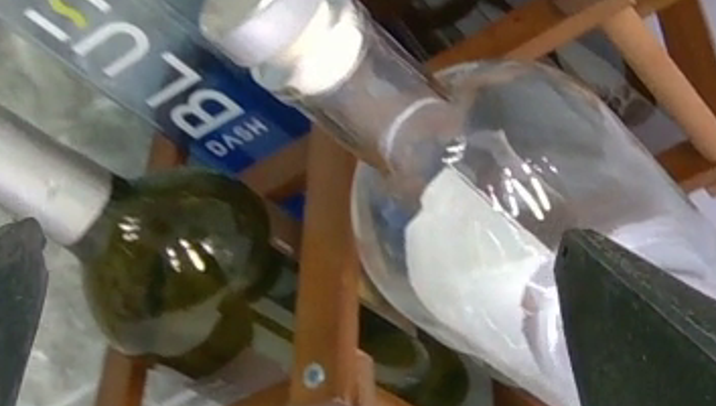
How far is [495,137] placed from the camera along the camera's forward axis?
253 millimetres

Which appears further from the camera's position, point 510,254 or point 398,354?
point 398,354

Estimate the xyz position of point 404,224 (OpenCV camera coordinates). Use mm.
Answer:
(14, 6, 267)

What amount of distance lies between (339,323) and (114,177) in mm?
91

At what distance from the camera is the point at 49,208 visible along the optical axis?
0.894 ft

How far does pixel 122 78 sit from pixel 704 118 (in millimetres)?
228

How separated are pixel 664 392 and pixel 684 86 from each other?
9.63 inches

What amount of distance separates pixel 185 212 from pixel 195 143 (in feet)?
0.30

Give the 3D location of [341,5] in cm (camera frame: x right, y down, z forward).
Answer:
(-0.4, -5.0, 21.7)

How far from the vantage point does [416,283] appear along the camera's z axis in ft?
0.90

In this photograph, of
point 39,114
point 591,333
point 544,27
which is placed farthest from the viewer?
point 39,114

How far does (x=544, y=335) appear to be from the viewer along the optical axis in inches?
10.73

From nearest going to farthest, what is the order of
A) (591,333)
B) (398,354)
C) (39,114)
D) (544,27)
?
(591,333) → (544,27) → (398,354) → (39,114)

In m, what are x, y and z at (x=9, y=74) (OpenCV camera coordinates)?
(-0.165, -0.061, 0.407)

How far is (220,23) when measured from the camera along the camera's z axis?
0.21 metres

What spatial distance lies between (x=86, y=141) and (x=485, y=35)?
0.23m

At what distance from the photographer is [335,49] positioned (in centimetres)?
21.8

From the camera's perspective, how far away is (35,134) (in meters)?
0.27

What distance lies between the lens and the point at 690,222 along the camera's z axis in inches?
11.53

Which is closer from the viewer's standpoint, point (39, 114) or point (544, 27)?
point (544, 27)

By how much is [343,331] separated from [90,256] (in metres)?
0.09

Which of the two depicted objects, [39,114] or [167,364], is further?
[39,114]

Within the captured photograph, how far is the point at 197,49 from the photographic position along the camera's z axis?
1.128 ft
